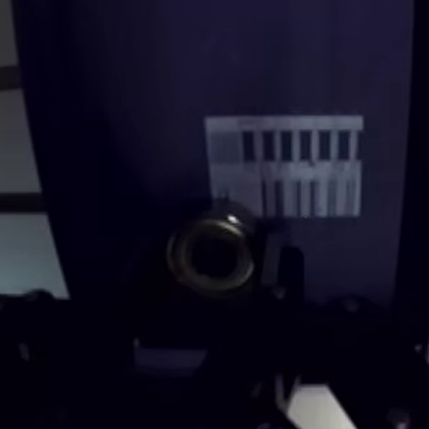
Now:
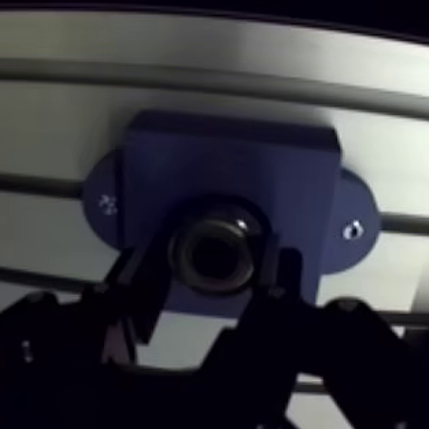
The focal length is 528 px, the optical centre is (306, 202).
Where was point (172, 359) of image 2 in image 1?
out of view
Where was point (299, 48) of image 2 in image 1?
out of view
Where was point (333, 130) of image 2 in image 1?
out of view
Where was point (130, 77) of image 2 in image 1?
out of view
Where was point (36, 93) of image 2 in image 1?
out of view
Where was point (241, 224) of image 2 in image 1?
moved
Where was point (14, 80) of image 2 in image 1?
out of view
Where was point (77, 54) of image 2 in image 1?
out of view
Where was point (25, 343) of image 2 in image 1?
on the gripper
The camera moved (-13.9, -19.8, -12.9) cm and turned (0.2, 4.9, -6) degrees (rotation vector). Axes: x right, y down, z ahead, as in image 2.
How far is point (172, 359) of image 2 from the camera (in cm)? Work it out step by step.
Match in image 1: out of view, so can't triangulate
Depth ≈ 24.6 cm
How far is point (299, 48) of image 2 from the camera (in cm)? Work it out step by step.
Match in image 1: out of view, so can't triangulate
Depth ≈ 18.3 cm
